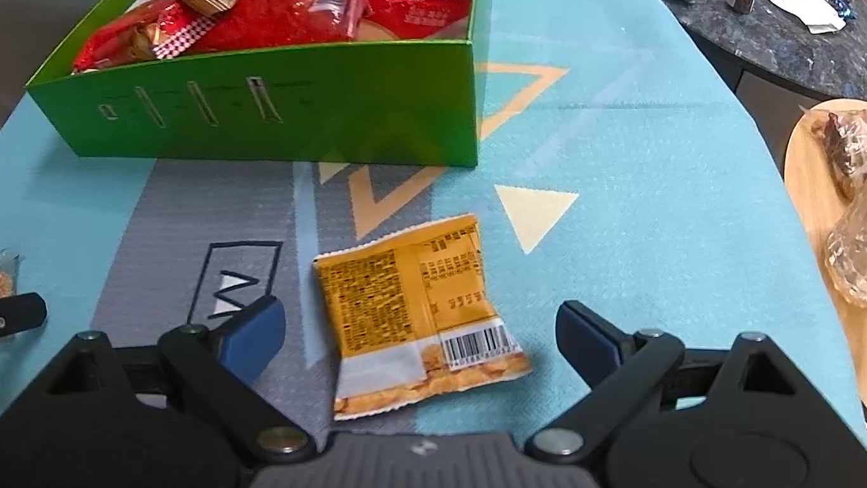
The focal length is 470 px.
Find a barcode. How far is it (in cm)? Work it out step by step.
Location: (479, 345)
Opposite edges: (445, 354), (510, 338)
Apparent span = √((510 − 445)² + (354 − 338)²) = 67 px
True span ≈ 2.3 cm
Depth = focal length × true span ÷ apparent span = 470 × 2.3 ÷ 67 = 16.1 cm
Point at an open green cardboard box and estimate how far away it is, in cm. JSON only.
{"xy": [265, 112], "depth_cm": 20.8}
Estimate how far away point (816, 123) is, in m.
0.329
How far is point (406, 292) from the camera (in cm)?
16.8
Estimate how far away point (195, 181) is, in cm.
23.7
